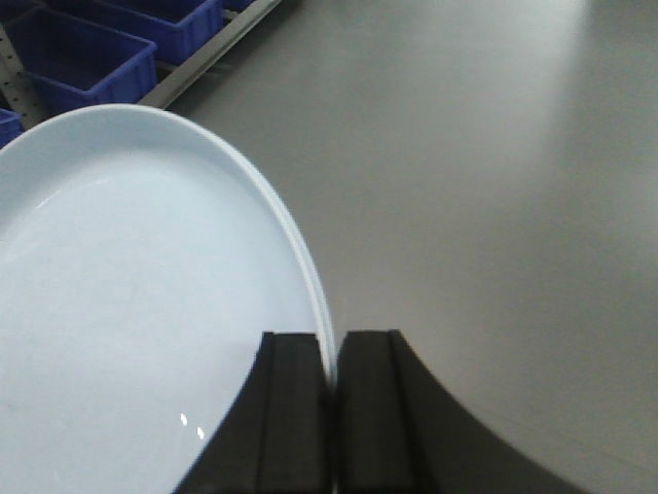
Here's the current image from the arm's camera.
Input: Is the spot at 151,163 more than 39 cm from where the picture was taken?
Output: no
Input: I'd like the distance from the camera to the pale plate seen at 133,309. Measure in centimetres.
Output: about 16.4 cm
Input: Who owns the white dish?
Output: I can't tell who owns it from the photo.
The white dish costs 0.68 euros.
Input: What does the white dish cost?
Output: 0.68 euros
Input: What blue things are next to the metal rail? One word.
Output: Bins
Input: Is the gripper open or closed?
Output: It is closed on the rim of the white dish.
